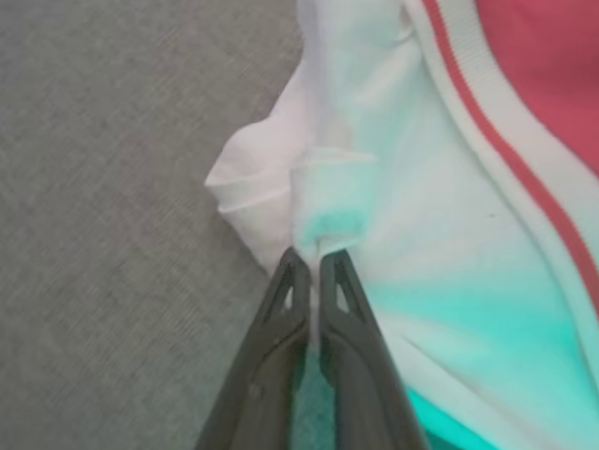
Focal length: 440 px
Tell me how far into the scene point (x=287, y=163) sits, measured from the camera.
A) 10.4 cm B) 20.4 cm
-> A) 10.4 cm
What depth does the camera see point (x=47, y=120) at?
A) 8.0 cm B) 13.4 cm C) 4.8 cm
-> B) 13.4 cm
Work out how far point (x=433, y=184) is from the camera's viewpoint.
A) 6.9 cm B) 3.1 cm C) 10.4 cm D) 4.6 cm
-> C) 10.4 cm
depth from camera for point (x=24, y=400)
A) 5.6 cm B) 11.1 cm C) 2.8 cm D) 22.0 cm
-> B) 11.1 cm
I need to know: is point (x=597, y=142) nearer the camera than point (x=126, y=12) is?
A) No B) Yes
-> B) Yes
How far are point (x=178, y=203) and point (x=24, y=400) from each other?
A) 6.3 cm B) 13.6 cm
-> A) 6.3 cm
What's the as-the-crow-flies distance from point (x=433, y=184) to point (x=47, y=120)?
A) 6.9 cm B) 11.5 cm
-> B) 11.5 cm
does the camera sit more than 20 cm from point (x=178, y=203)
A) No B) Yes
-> A) No
